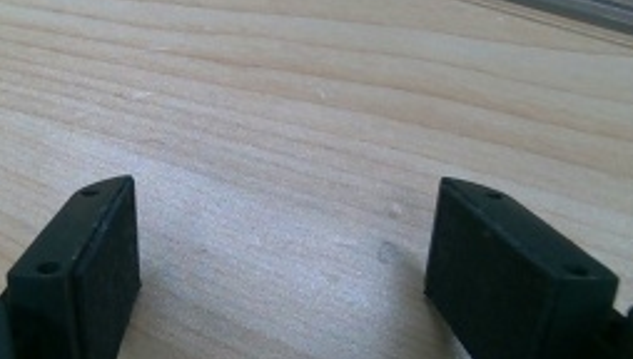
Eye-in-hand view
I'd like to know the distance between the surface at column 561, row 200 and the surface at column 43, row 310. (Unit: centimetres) 11.2 centimetres
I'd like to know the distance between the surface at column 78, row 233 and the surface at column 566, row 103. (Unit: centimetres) 12.3 centimetres
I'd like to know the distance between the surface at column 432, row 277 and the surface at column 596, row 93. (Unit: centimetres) 7.3 centimetres
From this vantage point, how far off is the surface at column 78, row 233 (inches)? 2.8 inches
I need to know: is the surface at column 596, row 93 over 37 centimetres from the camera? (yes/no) No
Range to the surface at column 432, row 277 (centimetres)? 11.1 centimetres
